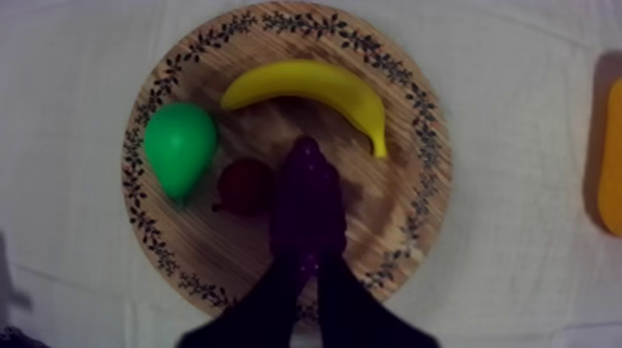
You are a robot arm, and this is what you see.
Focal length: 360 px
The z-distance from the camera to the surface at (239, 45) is 12in.
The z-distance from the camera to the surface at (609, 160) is 12in.
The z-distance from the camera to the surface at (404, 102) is 12in.
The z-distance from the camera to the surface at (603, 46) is 12in.
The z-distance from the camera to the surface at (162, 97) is 12in.
